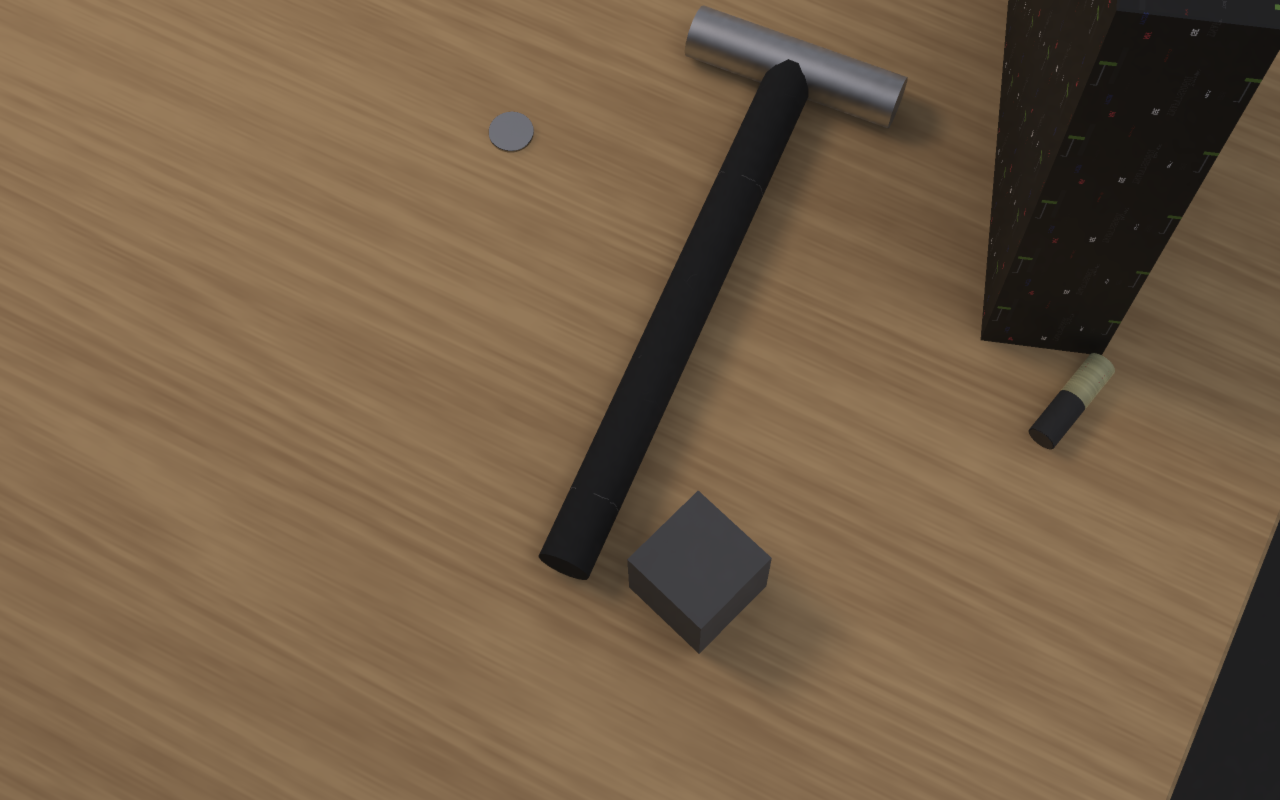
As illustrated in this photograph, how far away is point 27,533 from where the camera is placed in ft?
2.641

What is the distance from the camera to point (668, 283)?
0.827 metres

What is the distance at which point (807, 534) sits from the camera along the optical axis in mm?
800

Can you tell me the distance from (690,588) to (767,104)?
0.255m

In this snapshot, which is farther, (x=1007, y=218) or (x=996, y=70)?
(x=996, y=70)

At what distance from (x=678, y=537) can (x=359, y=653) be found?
155 mm

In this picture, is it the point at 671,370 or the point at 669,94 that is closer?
the point at 671,370

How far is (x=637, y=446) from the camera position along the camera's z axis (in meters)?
0.794

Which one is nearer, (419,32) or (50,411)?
(50,411)

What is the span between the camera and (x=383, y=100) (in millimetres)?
890

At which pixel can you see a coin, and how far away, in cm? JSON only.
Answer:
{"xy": [511, 132], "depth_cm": 87.9}

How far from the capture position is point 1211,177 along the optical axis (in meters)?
0.866

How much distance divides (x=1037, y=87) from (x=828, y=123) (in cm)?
15.1

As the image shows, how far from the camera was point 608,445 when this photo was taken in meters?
0.790

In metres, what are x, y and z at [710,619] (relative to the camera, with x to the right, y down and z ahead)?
(0.030, 0.093, 0.740)

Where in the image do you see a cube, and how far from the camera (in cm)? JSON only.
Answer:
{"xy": [698, 571], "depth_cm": 74.8}

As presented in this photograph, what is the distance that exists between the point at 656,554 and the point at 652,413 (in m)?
0.078

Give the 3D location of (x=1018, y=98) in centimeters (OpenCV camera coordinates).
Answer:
(17.6, -14.0, 81.1)

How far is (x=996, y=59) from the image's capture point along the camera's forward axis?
89.4cm
